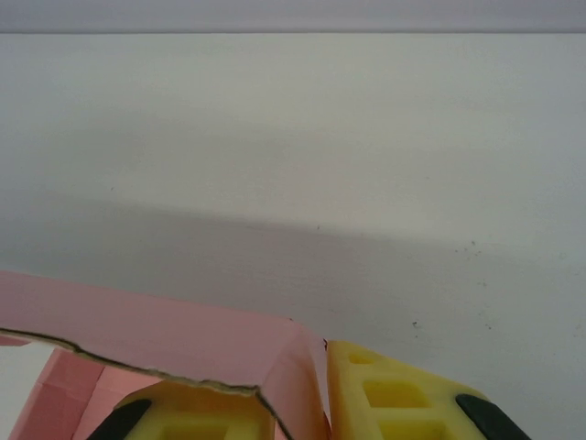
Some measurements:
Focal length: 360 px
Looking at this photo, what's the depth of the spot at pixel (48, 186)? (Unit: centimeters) 32.6 centimeters from the camera.
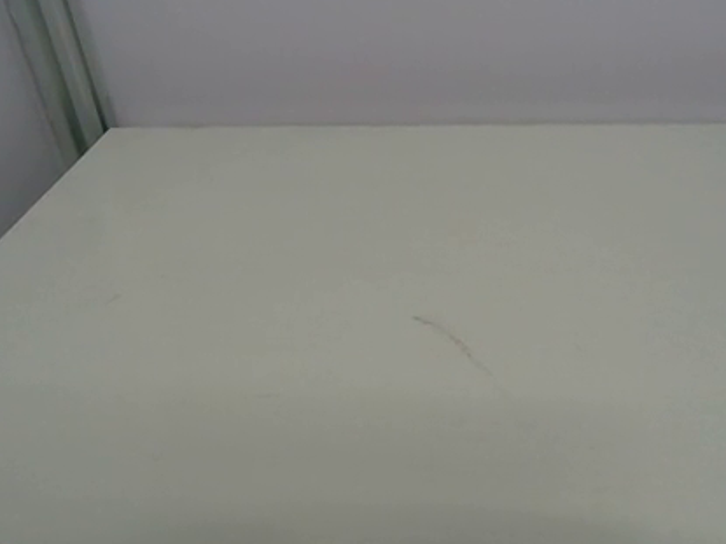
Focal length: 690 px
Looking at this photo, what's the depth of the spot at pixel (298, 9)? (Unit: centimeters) 45.3 centimeters from the camera.
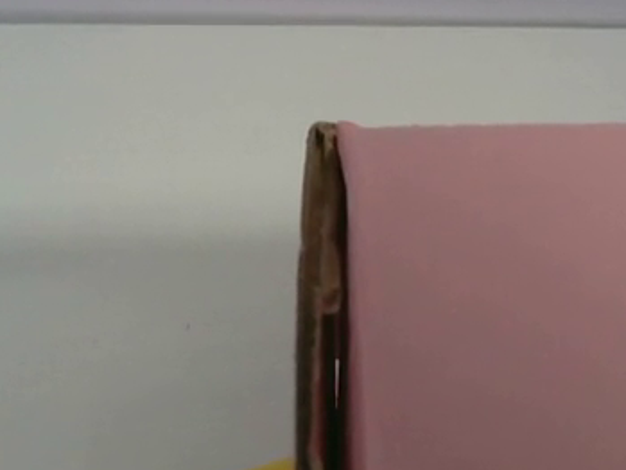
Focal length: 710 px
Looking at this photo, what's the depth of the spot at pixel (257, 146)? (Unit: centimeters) 41.9 centimeters from the camera.
